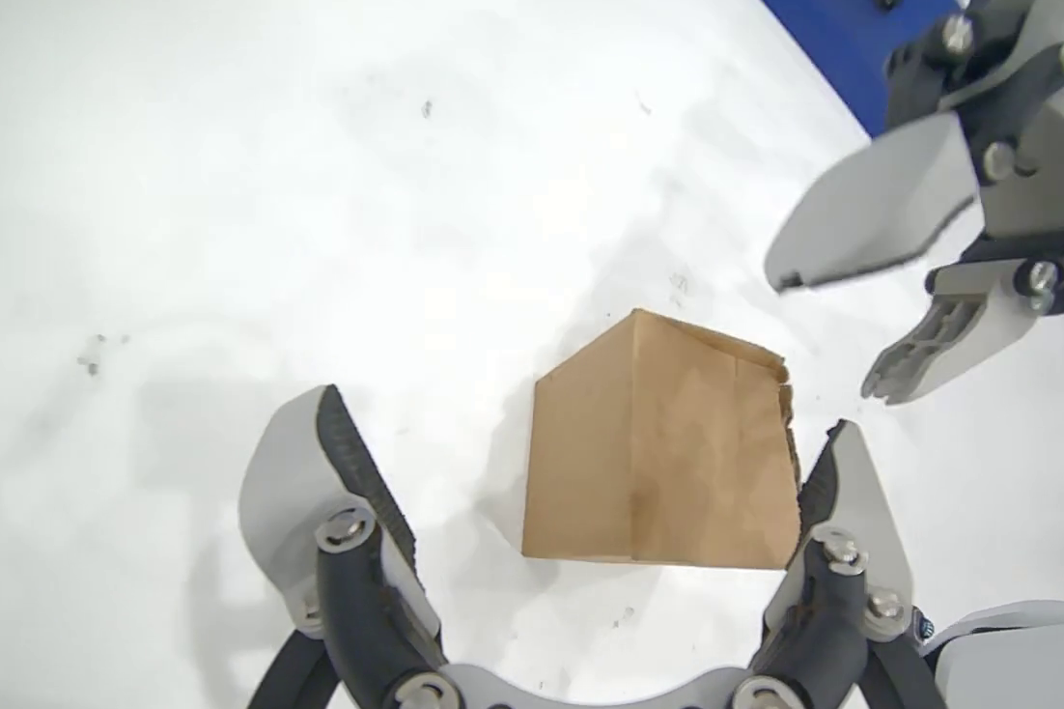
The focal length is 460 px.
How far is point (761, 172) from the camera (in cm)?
37.6
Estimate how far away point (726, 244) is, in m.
0.325
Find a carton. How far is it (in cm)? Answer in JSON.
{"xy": [660, 458], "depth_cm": 14.3}
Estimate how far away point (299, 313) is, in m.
0.173
